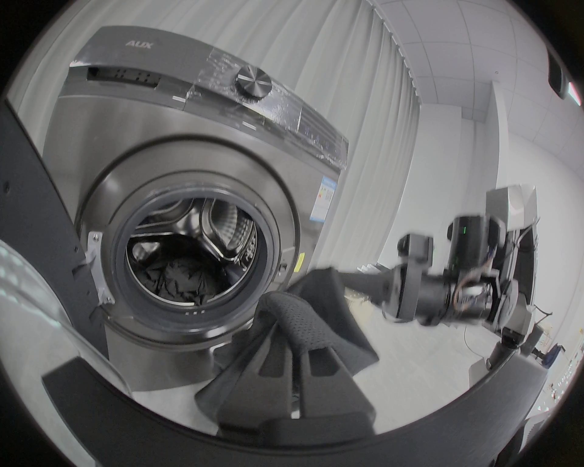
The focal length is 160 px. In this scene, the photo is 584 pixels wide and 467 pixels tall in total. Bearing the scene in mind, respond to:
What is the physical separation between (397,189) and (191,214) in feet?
7.422

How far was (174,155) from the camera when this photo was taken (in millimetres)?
180

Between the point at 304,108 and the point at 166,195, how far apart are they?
0.302 m

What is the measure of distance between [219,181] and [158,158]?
10.1 centimetres

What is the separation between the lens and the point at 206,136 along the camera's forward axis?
192 mm

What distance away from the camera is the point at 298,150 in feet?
0.974

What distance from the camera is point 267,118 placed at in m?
0.226

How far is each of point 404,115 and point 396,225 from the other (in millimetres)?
1532

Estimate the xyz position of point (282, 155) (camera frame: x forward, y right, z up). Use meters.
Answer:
(0.280, -0.018, 0.147)

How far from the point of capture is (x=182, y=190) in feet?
0.665

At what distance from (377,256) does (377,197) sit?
3.769 feet

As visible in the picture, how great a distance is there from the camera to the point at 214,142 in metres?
0.207

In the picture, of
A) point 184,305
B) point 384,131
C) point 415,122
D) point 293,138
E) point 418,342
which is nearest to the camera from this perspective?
point 293,138

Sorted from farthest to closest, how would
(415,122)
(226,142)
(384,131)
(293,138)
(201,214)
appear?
(415,122) > (384,131) > (201,214) > (293,138) > (226,142)

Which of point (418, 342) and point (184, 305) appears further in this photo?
point (418, 342)

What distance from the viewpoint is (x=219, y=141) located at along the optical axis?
20.9cm

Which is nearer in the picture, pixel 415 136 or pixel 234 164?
pixel 234 164

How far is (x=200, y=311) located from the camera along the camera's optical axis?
0.345 metres

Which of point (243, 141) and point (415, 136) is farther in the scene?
point (415, 136)

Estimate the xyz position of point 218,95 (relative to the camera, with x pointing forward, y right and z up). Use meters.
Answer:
(0.168, -0.105, 0.198)

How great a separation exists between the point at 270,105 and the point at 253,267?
370mm

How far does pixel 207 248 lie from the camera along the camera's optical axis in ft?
1.782

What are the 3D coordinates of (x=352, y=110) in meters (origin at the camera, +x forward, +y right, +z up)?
(0.886, 0.430, 0.860)
